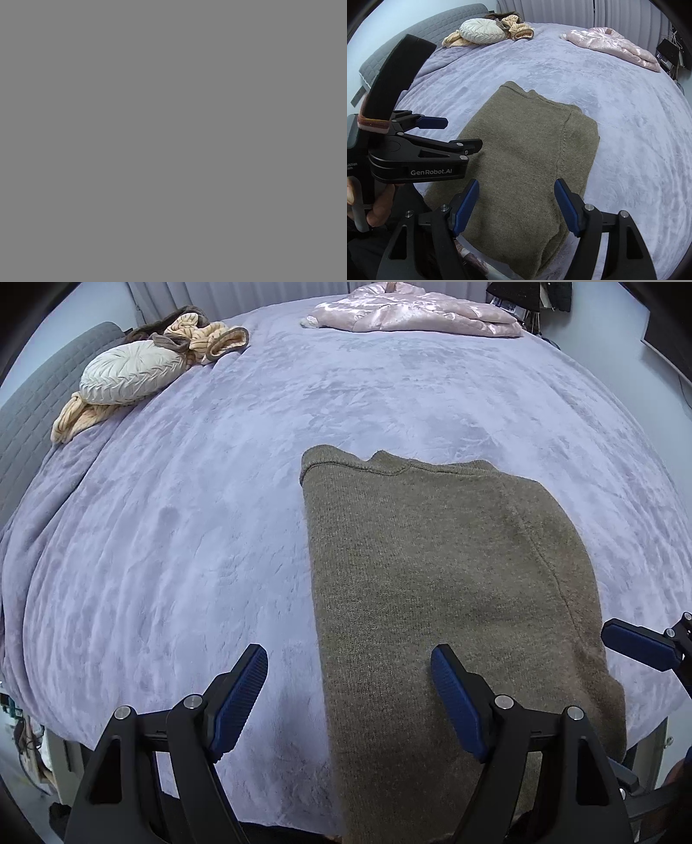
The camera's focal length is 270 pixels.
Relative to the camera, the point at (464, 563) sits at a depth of fifteen centimetres.
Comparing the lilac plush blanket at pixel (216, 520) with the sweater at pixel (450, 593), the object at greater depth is the lilac plush blanket.
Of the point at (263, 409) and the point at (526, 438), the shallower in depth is the point at (526, 438).
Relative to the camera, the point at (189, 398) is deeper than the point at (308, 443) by ten centimetres.
